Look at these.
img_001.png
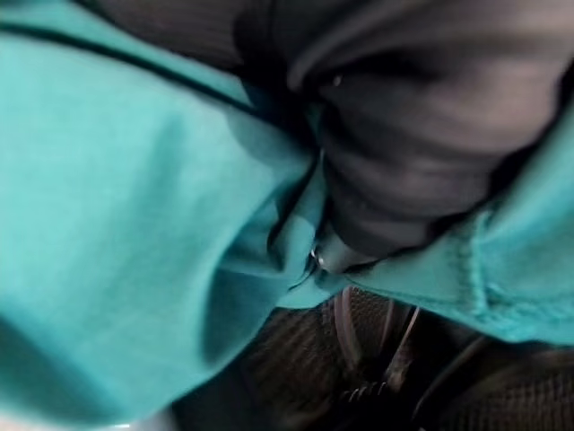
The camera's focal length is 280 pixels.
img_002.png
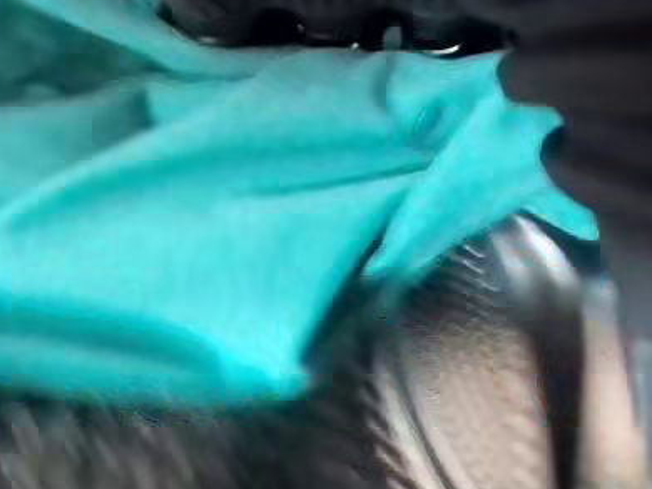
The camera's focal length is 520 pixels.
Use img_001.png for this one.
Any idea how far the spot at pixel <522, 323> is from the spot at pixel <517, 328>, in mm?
approx. 2 mm
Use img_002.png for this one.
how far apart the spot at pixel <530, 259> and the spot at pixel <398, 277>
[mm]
approx. 33 mm
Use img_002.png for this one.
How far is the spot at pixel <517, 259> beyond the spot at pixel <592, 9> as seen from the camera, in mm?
approx. 73 mm
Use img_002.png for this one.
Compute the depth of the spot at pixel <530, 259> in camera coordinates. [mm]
approx. 120 mm
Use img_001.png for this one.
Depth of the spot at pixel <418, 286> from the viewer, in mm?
approx. 70 mm
